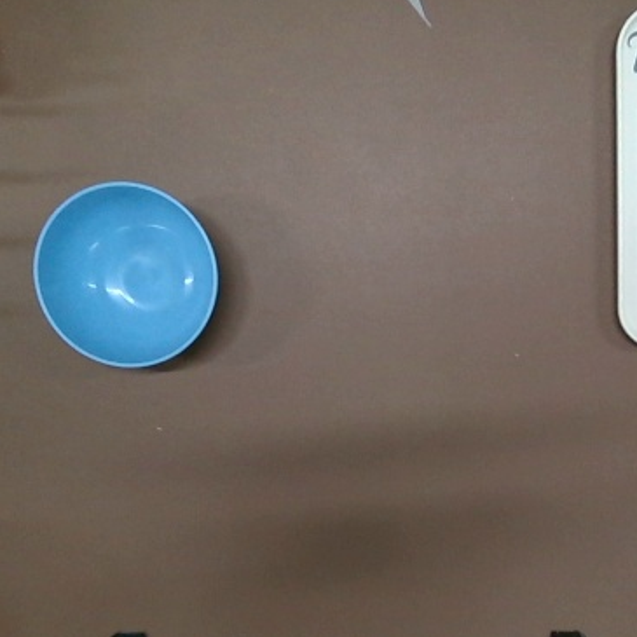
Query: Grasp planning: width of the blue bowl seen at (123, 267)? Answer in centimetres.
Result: Maybe 13.2 cm.
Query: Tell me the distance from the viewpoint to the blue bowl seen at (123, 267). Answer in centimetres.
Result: 52.9 cm from the camera.
